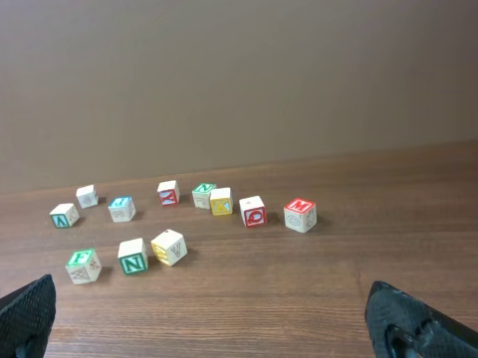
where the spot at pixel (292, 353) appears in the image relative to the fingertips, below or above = below
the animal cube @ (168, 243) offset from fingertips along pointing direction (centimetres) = 26
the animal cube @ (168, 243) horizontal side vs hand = left
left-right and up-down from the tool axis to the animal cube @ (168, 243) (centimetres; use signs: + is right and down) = -5, 17
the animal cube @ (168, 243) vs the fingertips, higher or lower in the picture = higher
